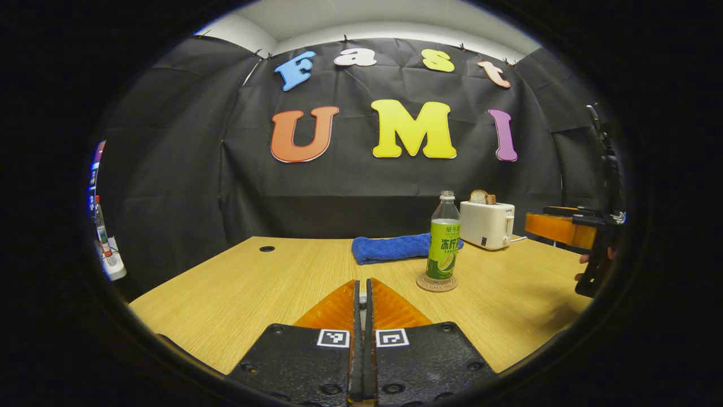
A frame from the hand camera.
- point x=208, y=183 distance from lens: 0.589m.
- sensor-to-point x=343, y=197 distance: 0.661m.
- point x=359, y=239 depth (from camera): 0.586m.
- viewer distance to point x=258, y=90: 0.644m.
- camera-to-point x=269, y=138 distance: 0.681m.
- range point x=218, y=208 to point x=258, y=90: 0.720m.
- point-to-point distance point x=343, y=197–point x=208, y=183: 0.636m.
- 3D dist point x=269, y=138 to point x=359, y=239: 0.629m.
